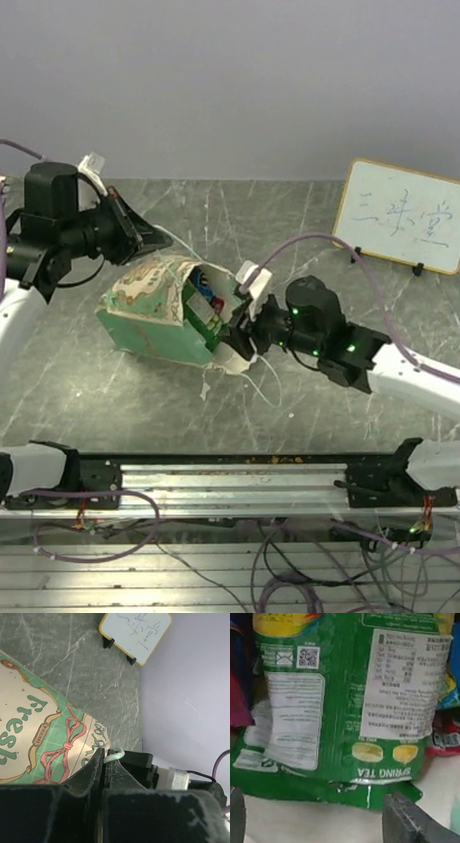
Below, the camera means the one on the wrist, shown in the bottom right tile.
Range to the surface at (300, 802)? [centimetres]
27.5 cm, roughly.
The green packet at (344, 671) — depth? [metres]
I'd estimate 0.238 m.
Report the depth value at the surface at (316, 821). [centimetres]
I'd say 27.2 cm.
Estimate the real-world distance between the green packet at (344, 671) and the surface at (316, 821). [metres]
Straight line: 0.096 m.
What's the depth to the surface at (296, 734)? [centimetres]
Approximately 24.9 cm.
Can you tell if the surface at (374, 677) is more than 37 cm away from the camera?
no
